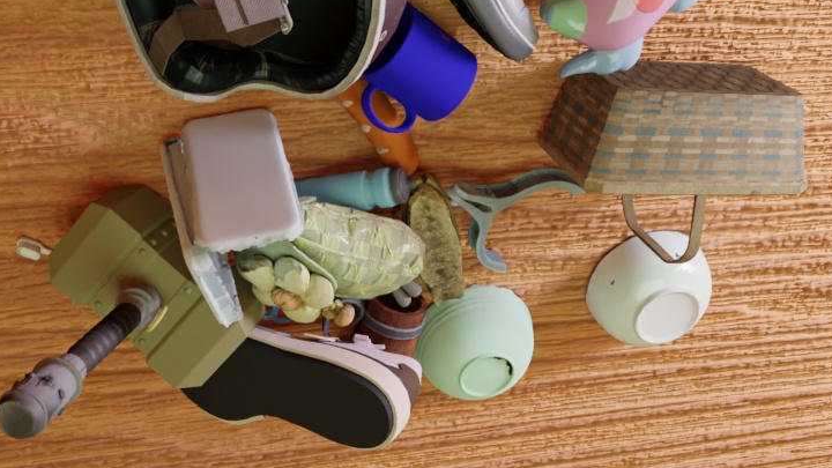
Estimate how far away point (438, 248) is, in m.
1.12
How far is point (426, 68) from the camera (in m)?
0.95
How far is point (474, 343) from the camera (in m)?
1.21
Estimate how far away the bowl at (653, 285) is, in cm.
126.4
